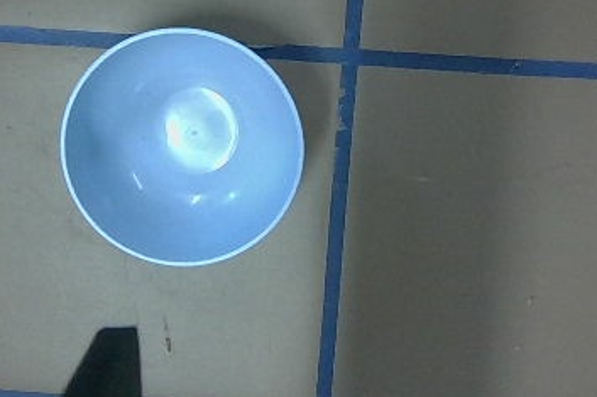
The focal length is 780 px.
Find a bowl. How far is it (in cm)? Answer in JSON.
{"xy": [183, 144], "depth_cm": 48.3}
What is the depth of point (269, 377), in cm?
51.2
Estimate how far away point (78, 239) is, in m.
0.503
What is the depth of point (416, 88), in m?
0.480
